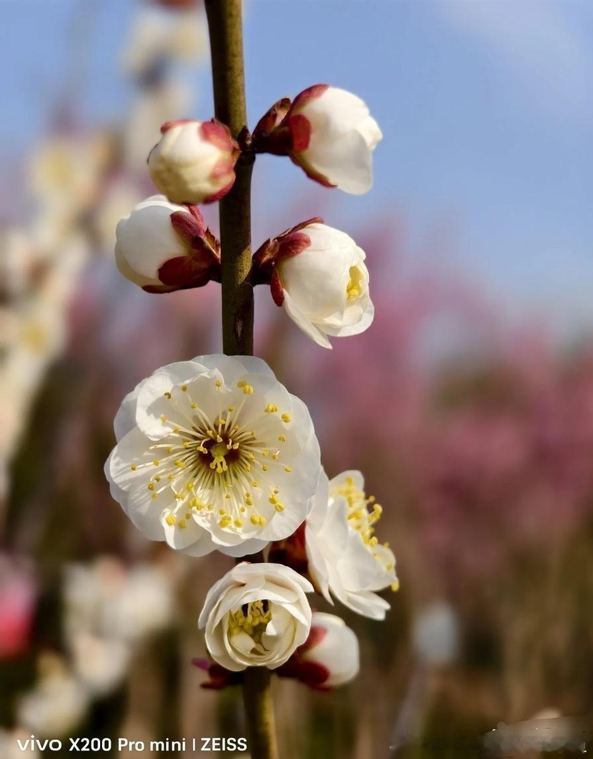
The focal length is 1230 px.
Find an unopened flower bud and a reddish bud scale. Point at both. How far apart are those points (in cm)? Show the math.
Unopened flower bud: pixel (318, 280), depth ≈ 14.2 cm
Reddish bud scale: pixel (277, 254), depth ≈ 14.4 cm
Gap across the image ≈ 0.6 cm
Depth gap = 14.4 - 14.2 = 0.2 cm
Distance = √(gap across the image² + depth gap²) = √(0.6² + 0.2²) = 0.6 cm
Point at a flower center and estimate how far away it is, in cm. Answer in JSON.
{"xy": [219, 459], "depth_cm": 15.5}
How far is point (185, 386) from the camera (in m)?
0.15
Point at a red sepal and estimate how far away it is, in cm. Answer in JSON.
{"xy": [185, 272], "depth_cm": 14.6}
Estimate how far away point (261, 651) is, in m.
0.14
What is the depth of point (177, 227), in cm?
14.6
